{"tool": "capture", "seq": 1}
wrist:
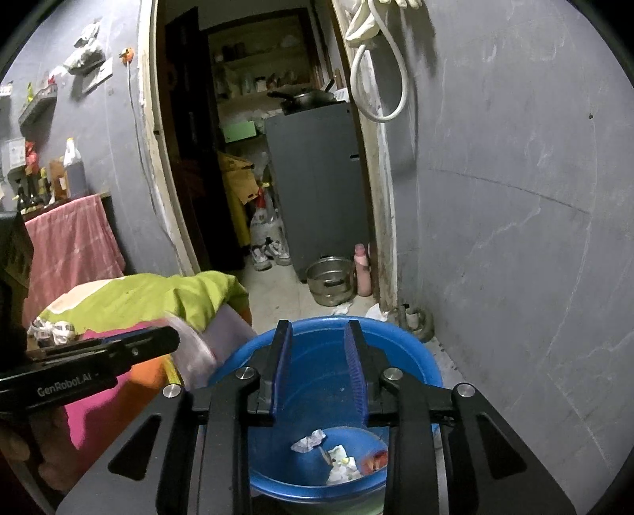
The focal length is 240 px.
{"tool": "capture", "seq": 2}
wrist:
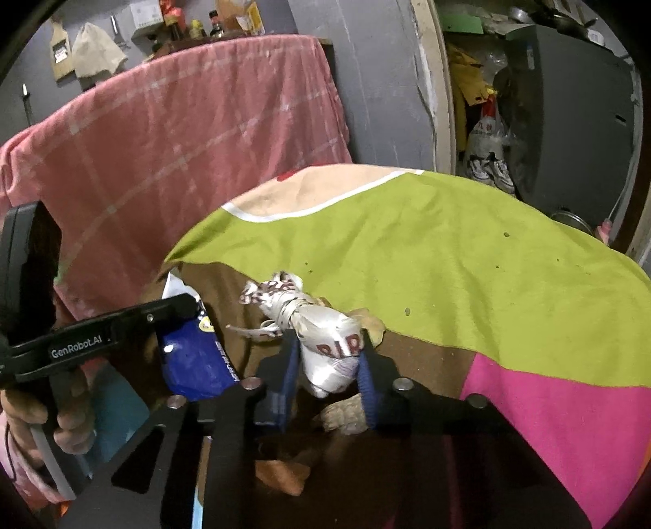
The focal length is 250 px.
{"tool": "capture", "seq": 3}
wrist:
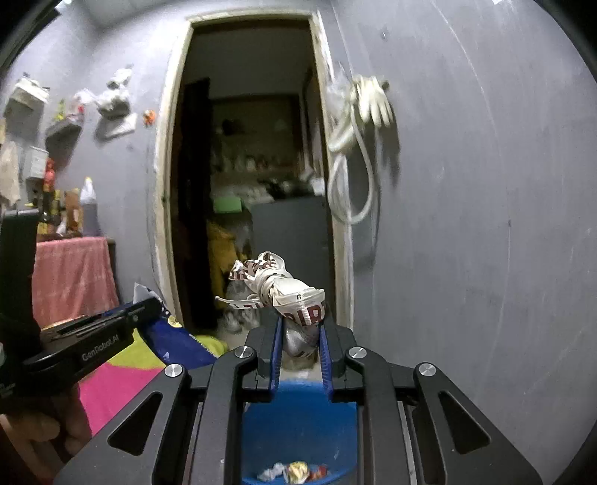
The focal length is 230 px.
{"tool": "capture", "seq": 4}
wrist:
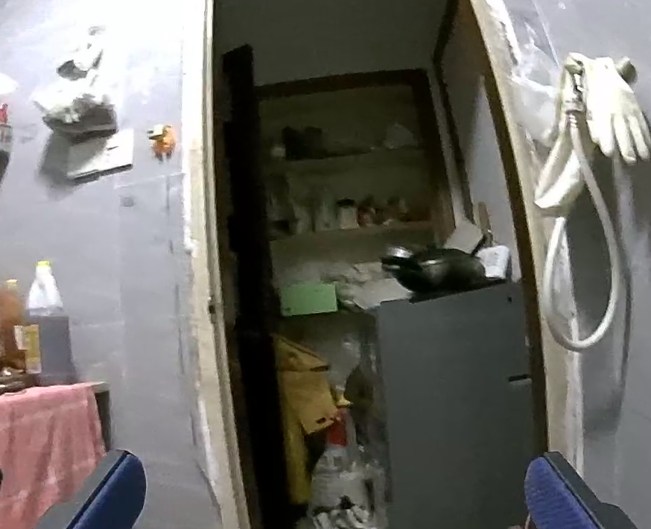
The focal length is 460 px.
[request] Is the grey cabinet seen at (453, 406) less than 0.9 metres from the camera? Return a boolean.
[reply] False
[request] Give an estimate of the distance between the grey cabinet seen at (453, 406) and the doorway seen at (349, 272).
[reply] 1.08 metres or so.
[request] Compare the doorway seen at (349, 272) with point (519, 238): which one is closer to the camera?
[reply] Looks like point (519, 238).
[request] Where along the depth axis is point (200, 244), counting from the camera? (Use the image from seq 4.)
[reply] About 0.91 metres.
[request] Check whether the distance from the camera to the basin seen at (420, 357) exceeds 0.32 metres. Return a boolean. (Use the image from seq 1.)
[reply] False
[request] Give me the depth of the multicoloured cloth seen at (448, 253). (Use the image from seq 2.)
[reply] I'd say 0.16 metres.
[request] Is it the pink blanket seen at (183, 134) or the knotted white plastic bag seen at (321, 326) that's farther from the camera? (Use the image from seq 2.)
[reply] It's the pink blanket.
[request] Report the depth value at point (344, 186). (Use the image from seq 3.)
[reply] It's roughly 0.85 metres from the lens.
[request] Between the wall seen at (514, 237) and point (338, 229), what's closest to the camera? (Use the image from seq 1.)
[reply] The wall seen at (514, 237).
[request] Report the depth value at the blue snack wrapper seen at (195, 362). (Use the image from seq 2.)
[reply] 0.15 metres or so.
